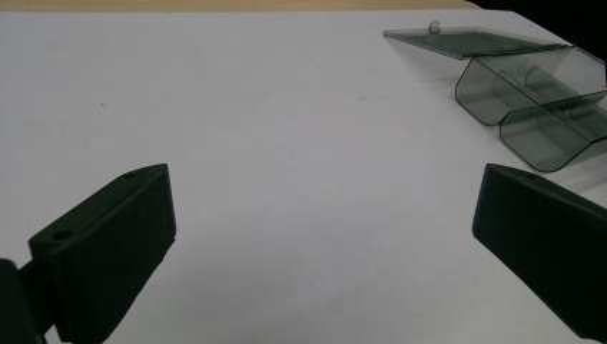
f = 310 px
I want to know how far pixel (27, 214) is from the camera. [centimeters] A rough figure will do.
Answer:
~16 cm.
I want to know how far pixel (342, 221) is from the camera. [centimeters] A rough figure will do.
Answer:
~20 cm.
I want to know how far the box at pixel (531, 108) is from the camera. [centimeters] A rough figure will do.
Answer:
~27 cm.
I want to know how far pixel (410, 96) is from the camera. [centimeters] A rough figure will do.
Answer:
~31 cm.
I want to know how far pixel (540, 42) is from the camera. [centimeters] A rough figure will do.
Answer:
~49 cm.
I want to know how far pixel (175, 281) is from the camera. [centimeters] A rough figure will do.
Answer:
~16 cm.
